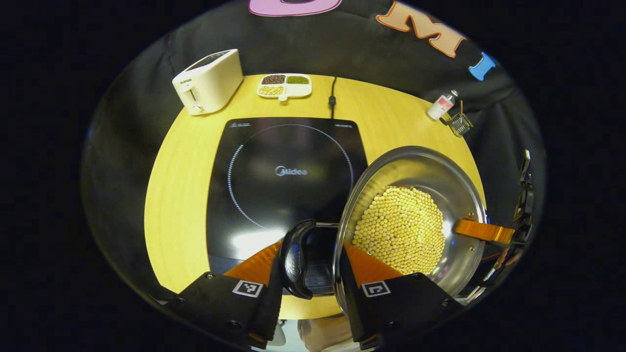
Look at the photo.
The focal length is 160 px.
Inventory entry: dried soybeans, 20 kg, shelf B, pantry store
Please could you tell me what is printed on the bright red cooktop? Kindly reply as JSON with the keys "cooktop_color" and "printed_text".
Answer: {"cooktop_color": "black, not bright red", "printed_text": "Midea"}
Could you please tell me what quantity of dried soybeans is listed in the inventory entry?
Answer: The entry lists 20 kg of dried soybeans.
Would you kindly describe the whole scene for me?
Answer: A gripper is holding a metal pan full of small yellowish pieces over a light wooden table. A black Midea cooktop lies on the table, with a cream toaster, a divided white tray and a small bottle towards the back. Dark fabric surrounds the table, and some colourful letters are visible at the top.
Distance between the wooden table at (181, 195) and the cream toaster at (208, 80) please
Measure in cm. Say it as you would aloud.
Answer: Twenty-nine centimetres
the depth at the black induction cooktop at (288, 171) in cm? Say it as you would aloud.
Answer: Twenty-four centimetres
Can you tell how far the cream toaster at (208, 80) is from the camera in cm? Say it as you would aloud.
Answer: Twenty-one centimetres
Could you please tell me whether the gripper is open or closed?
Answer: The gripper looks closed around the black handle of the pan.
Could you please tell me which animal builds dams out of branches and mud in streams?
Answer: Beavers build dams out of branches and mud.
What's the depth to the steel pot at (420, 166) in cm? Say it as you would aloud.
Answer: Seventeen centimetres
